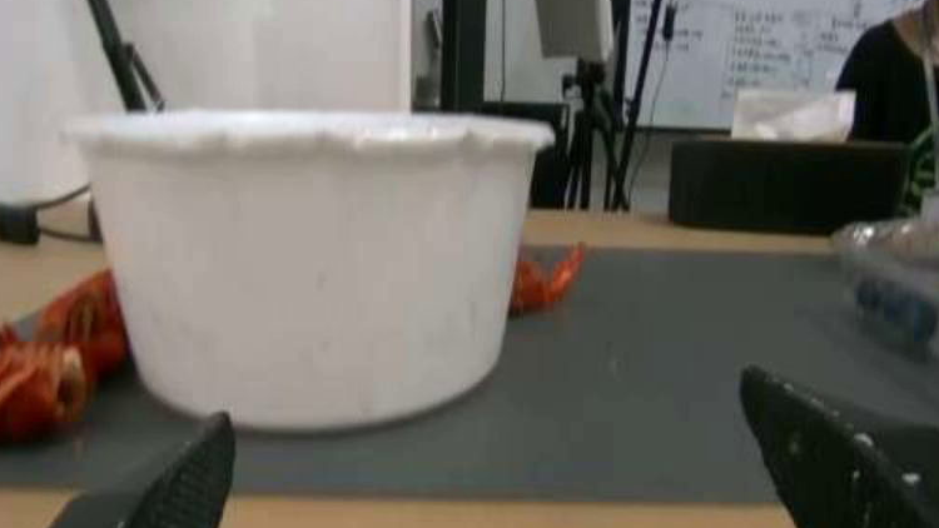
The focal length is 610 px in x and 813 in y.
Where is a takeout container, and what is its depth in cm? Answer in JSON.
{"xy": [314, 265], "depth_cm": 22.1}
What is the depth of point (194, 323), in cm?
23.4
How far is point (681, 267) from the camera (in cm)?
53.2
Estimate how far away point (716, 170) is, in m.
0.685
